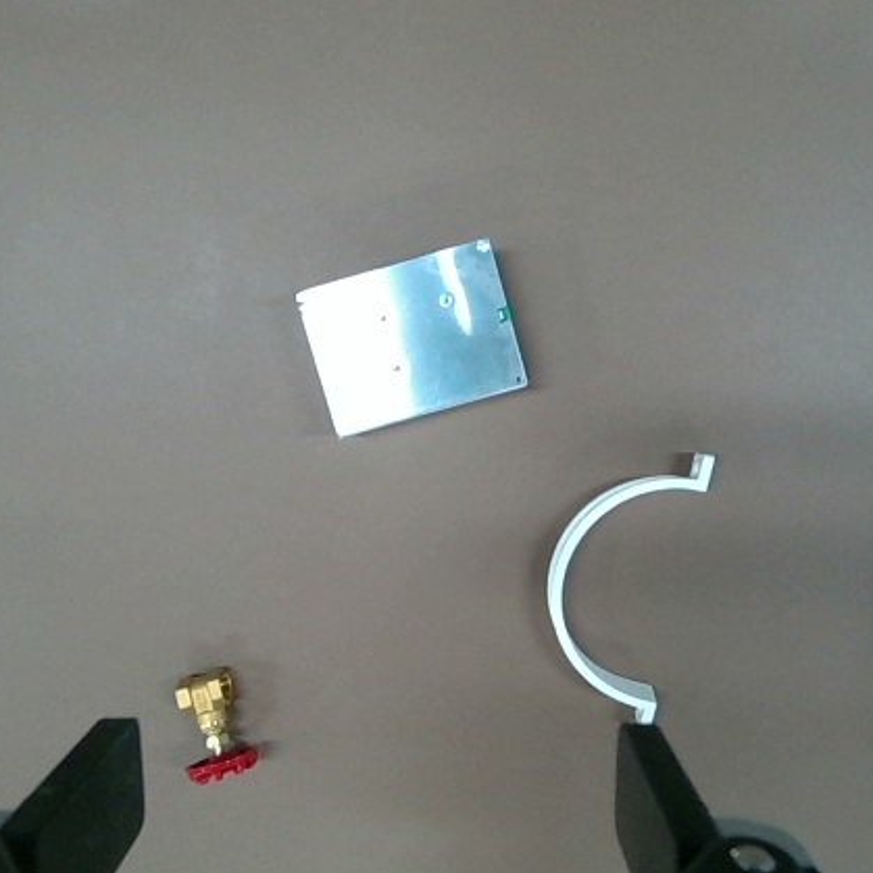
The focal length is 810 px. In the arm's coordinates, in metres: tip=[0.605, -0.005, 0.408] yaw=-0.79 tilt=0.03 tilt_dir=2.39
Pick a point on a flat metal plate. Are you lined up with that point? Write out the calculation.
Flat metal plate: pixel (413, 338)
Spot straight below the gripper: (433, 496)
Error right in the picture ≈ -0.010 m
Error up in the picture ≈ 0.110 m
Picture right, in the arm's axes = (cos(yaw), sin(yaw)) = (cos(-0.79), sin(-0.79)) = (0.704, -0.710)
Picture up, in the arm's axes = (-sin(yaw), cos(yaw)) = (0.710, 0.704)
Move = error right · picture right + error up · picture up = -0.010 · (0.704, -0.710) + 0.110 · (0.710, 0.704) = (0.071, 0.085) m
New position = tip + move = (0.605, -0.005) + (0.071, 0.085) = (0.676, 0.080) m
Distance to move = √(0.071² + 0.085²) = 0.111 m
Lined up (within 0.02 m)? 0.111 ≥ 0.02, so no
